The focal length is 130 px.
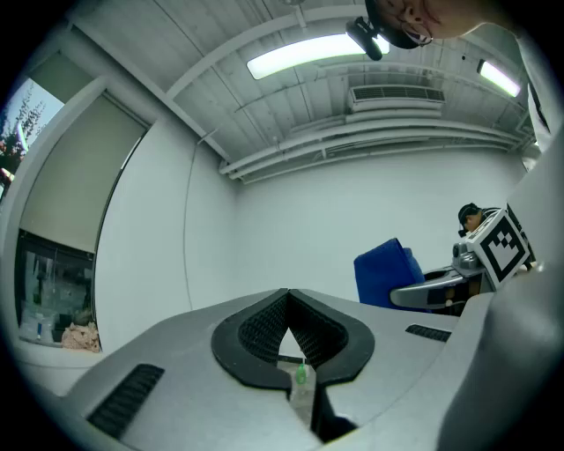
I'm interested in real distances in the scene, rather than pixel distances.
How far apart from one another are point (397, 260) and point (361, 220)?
148.4 cm

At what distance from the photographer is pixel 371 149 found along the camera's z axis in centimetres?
152.6

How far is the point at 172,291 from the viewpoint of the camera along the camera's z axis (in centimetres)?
100.6

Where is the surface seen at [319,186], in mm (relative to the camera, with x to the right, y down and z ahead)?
(488, -539, 1762)

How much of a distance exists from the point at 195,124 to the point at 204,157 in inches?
19.47

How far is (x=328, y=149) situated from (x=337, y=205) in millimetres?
826

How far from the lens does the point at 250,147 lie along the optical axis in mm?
1911

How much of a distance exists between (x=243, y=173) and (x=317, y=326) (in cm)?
214.3

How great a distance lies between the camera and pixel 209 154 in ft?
5.684

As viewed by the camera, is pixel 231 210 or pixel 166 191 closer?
pixel 166 191

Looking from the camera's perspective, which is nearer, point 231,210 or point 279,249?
point 279,249

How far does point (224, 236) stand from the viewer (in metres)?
1.876

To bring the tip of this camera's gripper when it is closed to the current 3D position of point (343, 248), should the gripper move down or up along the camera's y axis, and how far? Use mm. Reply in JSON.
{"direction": "down", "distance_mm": 214}

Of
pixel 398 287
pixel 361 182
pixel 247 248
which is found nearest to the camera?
pixel 398 287

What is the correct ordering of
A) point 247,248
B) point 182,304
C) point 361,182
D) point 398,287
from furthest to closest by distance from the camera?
point 247,248 → point 361,182 → point 182,304 → point 398,287

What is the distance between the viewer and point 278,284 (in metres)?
1.572

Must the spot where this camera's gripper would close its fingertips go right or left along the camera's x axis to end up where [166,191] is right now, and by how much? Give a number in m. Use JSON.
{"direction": "left", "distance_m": 1.237}

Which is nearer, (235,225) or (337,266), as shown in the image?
(337,266)

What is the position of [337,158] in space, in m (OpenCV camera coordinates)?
(0.744, -0.944, 1.680)

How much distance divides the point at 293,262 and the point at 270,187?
1.236m

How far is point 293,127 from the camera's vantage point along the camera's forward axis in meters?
1.577

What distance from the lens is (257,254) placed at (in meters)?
1.805

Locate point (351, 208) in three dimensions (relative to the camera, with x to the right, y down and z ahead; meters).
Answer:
(0.818, -0.207, 1.515)

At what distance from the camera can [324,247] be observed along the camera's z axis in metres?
1.500

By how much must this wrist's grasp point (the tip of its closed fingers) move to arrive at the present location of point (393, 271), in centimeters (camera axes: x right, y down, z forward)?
(14.4, 1.2, 3.9)

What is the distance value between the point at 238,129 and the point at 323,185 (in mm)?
1442

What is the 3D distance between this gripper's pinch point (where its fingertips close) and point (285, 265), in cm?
156.9
